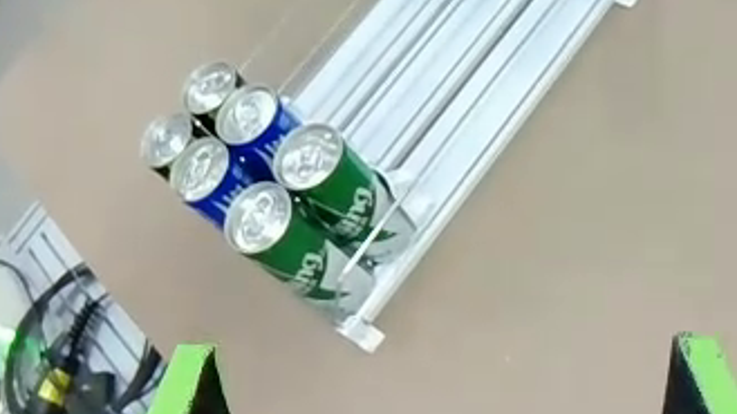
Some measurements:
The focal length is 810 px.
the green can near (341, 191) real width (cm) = 5.3
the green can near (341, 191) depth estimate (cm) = 54.3
